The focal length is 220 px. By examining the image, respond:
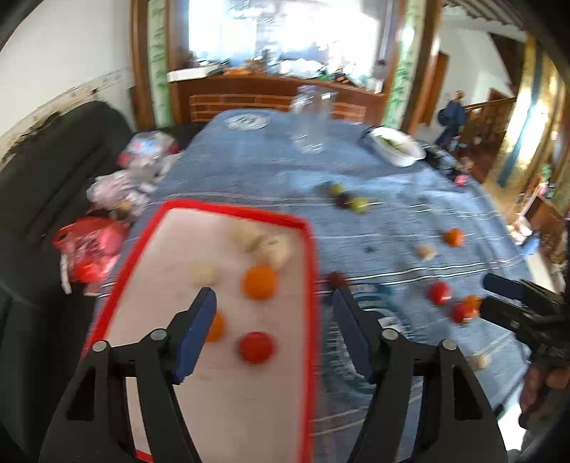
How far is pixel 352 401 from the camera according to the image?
156 millimetres

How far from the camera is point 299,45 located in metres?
0.92

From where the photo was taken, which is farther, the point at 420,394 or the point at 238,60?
the point at 238,60

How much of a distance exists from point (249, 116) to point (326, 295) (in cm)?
56.2

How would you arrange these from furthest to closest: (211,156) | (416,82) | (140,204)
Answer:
(416,82) → (140,204) → (211,156)

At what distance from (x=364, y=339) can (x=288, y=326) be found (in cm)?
14.5

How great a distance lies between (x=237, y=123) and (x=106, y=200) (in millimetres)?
544

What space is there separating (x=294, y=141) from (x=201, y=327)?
486 mm

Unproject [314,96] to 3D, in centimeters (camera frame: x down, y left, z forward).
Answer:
(-28.2, -8.3, 38.4)

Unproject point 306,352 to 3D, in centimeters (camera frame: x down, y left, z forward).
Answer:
(11.1, -3.1, 18.2)

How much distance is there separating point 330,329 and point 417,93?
4.773 feet

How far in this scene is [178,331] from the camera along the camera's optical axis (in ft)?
0.25

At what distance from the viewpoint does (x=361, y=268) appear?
270mm

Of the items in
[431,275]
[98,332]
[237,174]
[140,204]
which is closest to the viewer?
[98,332]

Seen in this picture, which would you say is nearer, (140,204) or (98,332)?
(98,332)

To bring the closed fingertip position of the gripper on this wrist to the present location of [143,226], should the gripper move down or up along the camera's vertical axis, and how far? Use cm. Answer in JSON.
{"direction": "up", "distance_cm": 4.5}

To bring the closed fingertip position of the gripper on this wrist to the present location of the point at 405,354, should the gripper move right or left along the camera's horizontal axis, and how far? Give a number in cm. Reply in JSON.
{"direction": "right", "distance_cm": 4.7}

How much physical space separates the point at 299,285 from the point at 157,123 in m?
1.57

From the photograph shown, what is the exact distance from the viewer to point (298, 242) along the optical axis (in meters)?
0.28

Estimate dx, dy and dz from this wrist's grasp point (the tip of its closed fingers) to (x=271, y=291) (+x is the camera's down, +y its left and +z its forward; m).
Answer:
(0.023, 0.002, 0.083)

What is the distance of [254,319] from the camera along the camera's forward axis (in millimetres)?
208

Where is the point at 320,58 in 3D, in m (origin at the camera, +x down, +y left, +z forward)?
(-1.034, -0.272, 0.970)

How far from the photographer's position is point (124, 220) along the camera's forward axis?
25.43 inches

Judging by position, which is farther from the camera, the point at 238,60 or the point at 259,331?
the point at 238,60

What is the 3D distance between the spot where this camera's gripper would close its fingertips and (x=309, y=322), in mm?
97

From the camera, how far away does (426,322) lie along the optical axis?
0.21 m

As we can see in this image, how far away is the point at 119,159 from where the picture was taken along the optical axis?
785mm
